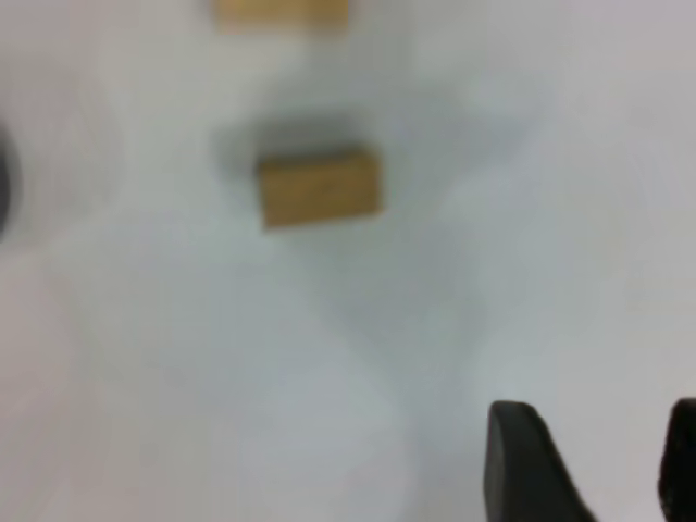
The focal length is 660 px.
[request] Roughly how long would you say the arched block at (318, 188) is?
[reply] 6.0 cm
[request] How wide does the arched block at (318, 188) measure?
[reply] 3.2 cm
